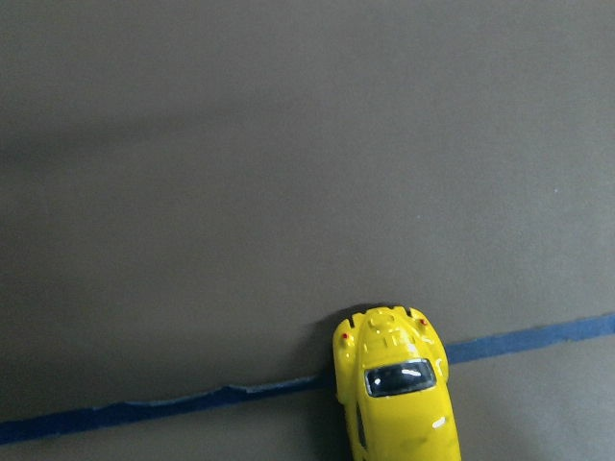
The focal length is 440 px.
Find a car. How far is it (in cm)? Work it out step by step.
Pixel: (389, 354)
Edge pixels: (336, 395), (446, 379)
Span in pixels = sqrt((446 - 336)^2 + (395 - 379)^2) = 111 px
Actual span: about 4.3 cm
Distance = focal length * actual span / span in pixels = 440 * 4.3 / 111 = 17.0 cm
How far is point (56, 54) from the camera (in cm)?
18.4
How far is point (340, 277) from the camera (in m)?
0.196
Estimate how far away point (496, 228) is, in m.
0.199
